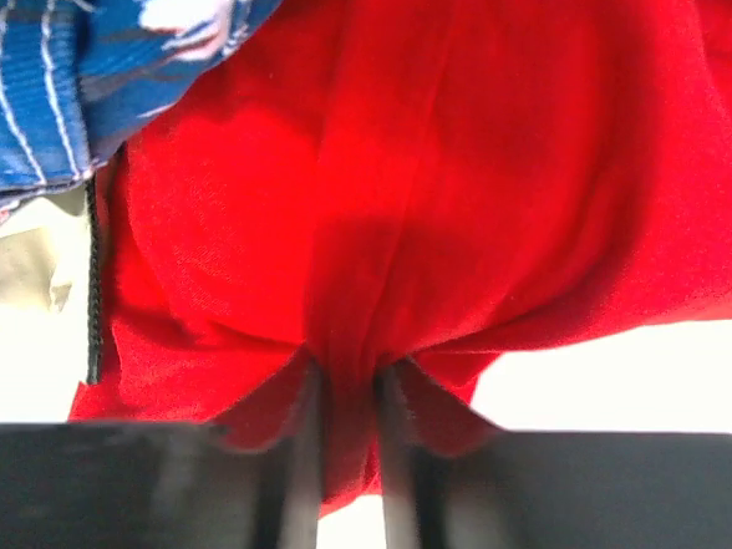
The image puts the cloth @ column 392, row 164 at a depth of 0.127 m.
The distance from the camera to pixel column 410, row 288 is 0.126 m.
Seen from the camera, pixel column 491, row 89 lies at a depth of 0.126 m.
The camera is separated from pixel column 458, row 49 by 0.126 m.
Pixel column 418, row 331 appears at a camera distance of 0.125 m.
